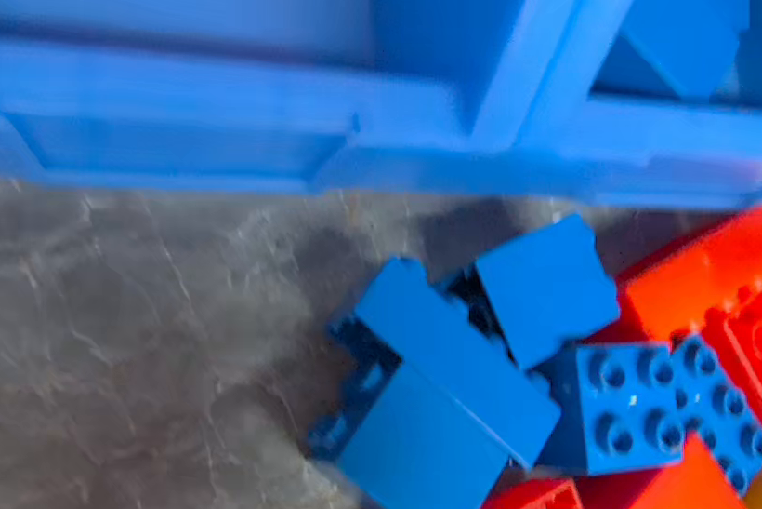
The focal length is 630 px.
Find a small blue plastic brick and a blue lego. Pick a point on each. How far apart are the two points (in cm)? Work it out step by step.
Small blue plastic brick: at (403, 318), depth ≈ 16.5 cm
Blue lego: at (403, 443), depth ≈ 16.1 cm
Gap in the image plane ≈ 3.0 cm
Depth gap = 16.5 − 16.1 = 0.4 cm
Straight-line distance = √(gap in the image plane² + depth gap²) = √(3.0² + 0.4²) = 3.0 cm
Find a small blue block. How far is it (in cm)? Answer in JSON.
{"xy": [676, 28], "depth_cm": 19.8}
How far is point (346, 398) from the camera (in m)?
0.19
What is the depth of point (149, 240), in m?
0.18
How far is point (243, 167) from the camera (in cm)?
15.9
